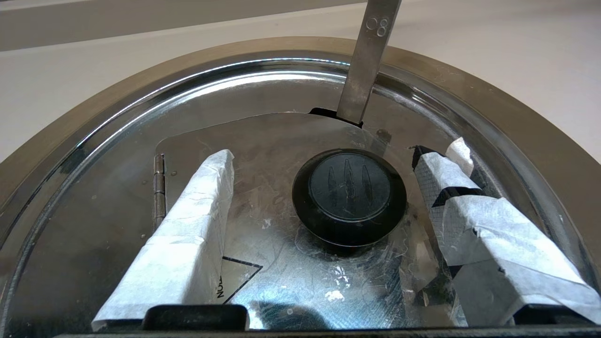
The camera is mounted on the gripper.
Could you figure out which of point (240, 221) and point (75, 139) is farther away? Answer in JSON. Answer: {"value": "point (75, 139)"}
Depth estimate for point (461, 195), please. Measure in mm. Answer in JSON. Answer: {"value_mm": 89}
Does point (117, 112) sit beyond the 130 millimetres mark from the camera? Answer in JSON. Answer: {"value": true}
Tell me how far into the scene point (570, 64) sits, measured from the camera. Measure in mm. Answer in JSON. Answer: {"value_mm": 185}
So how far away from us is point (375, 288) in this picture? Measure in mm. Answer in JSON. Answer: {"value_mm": 116}
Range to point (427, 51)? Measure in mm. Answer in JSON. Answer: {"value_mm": 203}
